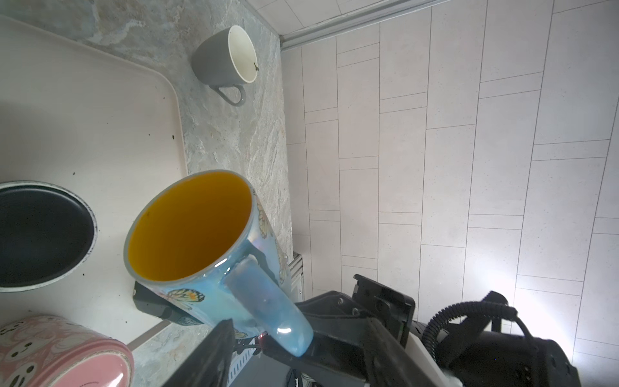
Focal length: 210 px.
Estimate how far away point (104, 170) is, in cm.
28.7
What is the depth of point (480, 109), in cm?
59.1
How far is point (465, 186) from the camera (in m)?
0.638
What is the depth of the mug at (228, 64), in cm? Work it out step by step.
Physical size ≈ 11.2 cm
Opposite edges: (211, 87), (249, 38)
Size in pixels = √((249 − 211)² + (87 − 38)²) = 62 px
Distance from the camera = focal length × physical size ÷ size in pixels = 210 × 11.2 ÷ 62 = 37.9 cm
